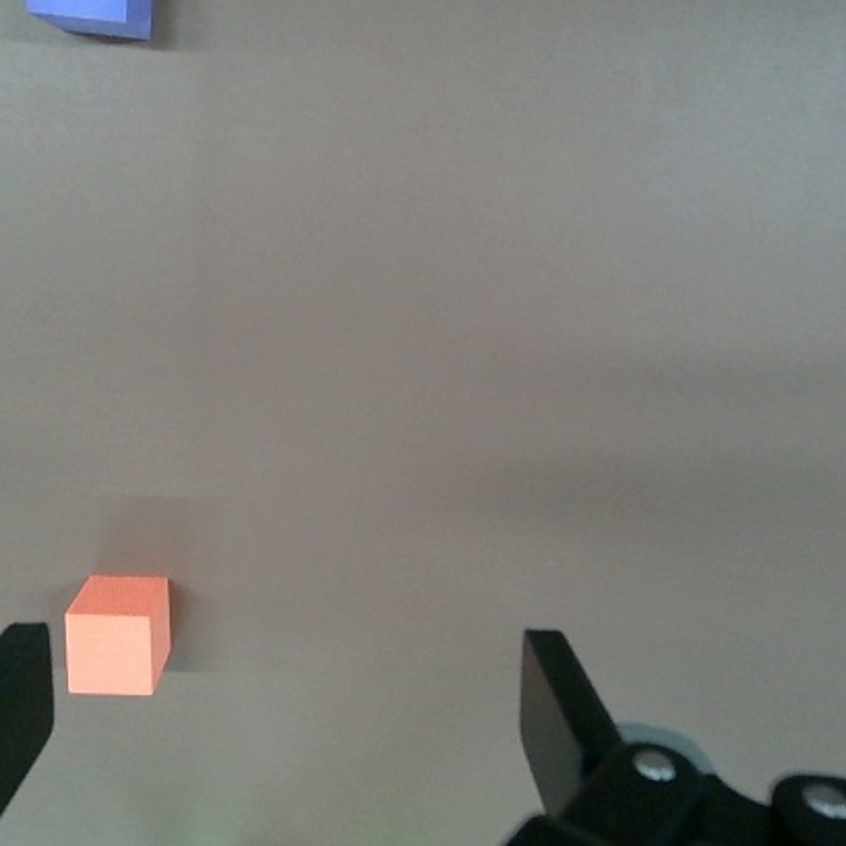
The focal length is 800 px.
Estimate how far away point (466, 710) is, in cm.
64.0
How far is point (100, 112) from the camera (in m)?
0.54
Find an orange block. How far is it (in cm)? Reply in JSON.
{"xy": [118, 617], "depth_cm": 56.0}
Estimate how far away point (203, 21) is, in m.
0.53
